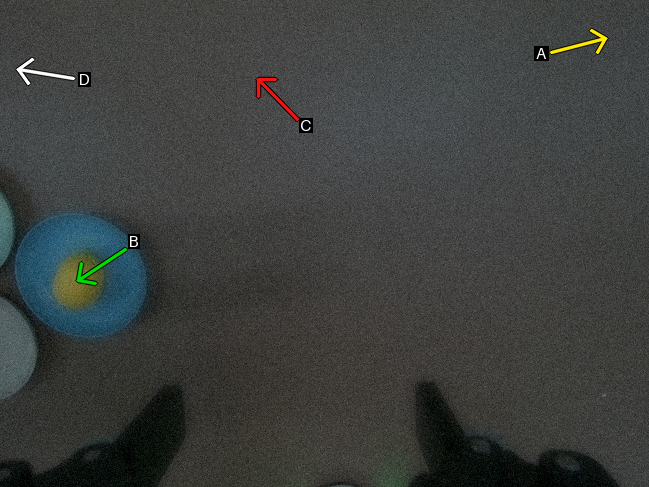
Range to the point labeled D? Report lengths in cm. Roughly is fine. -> 55cm
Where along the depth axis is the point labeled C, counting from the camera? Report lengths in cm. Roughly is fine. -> 56cm
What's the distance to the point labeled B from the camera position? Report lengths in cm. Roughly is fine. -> 55cm
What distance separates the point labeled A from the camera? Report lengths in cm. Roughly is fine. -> 55cm
